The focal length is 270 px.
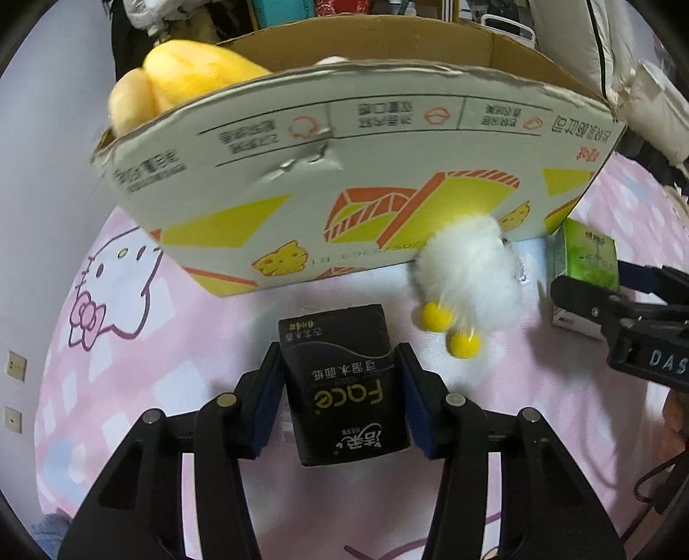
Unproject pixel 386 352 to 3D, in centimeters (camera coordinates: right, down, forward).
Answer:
(1.8, 2.9, 10.3)

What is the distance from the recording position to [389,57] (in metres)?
0.144

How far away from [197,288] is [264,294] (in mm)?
48

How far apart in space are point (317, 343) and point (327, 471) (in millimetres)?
65

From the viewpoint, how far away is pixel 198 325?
5.48 inches

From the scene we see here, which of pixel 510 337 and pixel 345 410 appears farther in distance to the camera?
pixel 510 337

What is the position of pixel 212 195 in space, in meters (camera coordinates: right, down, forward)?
(-0.042, -0.028, 0.077)

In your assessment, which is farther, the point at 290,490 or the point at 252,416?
the point at 290,490

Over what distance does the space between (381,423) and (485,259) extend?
0.079 metres

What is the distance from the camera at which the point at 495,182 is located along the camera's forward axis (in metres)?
0.093

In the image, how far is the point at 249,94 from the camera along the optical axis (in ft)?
0.161

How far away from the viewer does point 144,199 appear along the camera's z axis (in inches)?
2.71

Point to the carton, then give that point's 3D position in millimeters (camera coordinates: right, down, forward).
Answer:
[345,181], at (1, -33, 85)

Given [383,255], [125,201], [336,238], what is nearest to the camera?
[125,201]

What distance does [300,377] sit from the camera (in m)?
0.099

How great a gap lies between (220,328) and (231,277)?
0.033 m

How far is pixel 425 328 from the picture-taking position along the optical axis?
0.431ft

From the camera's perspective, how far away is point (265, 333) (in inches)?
5.32
